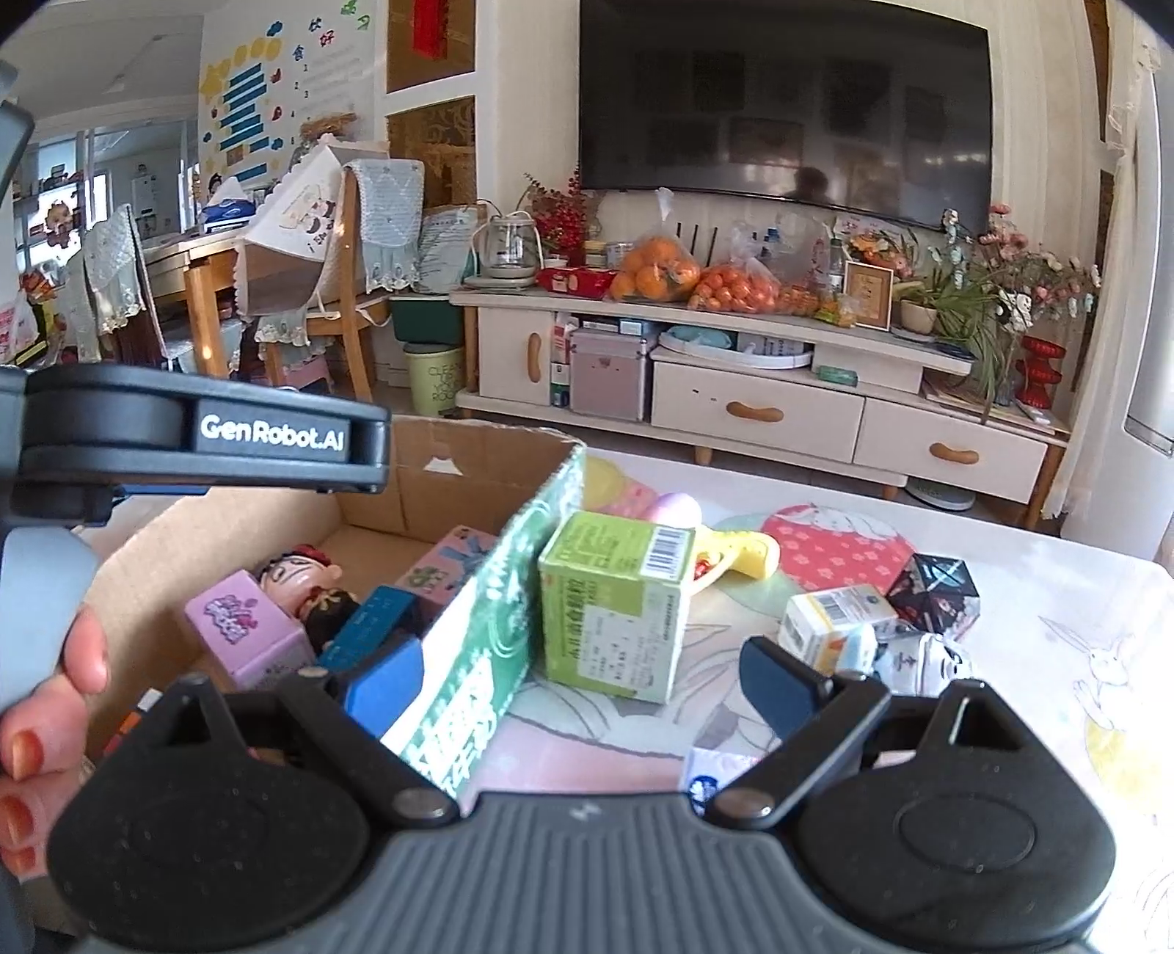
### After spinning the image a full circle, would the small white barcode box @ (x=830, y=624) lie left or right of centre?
right

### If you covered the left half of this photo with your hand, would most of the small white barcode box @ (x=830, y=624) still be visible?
yes

